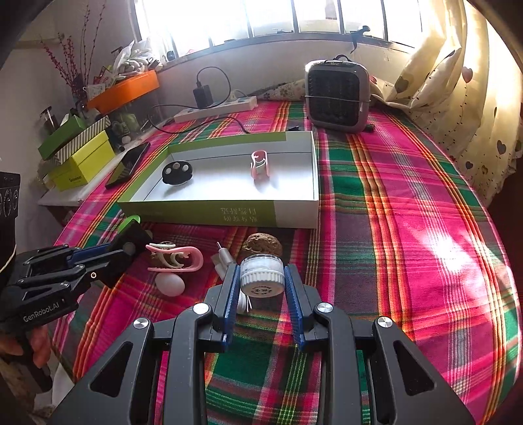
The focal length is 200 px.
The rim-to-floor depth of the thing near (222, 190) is 35 mm.
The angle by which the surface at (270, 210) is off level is 89°.
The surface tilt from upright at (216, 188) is 89°.
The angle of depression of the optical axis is 44°.
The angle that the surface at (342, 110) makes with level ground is 85°.
